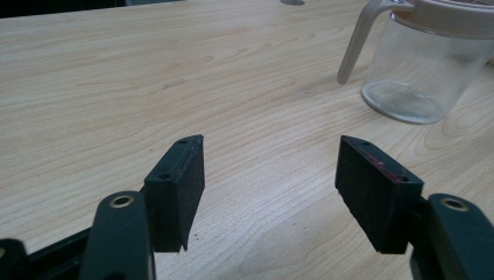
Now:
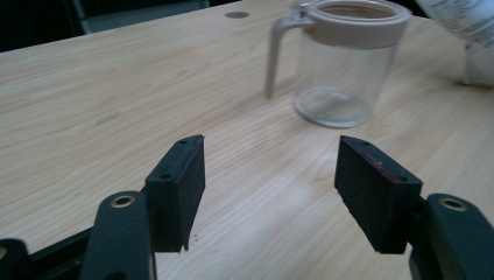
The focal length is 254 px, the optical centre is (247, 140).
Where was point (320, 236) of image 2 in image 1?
hidden
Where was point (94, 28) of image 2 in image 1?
[137, 2]
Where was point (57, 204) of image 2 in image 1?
[133, 157]
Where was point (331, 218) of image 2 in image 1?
hidden
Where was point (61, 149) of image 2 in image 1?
[131, 107]
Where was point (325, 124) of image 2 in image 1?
[396, 117]
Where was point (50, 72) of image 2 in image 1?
[114, 35]
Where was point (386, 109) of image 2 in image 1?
[460, 110]
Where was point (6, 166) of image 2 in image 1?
[82, 115]
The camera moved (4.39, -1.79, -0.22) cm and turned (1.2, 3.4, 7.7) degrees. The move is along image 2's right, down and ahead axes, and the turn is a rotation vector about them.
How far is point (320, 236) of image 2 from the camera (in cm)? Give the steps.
Same point in image 1: hidden, so can't triangulate
Depth ~ 15.4 cm
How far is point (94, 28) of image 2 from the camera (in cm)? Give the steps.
Same point in image 1: (137, 2)
Lens distortion: small
Without the rotation = (137, 2) rotated by (-1.2, -3.4, -7.7) degrees = (102, 22)
Shift in x = 102 - 94 = 8 px, too small to triangulate
Depth ~ 141.2 cm
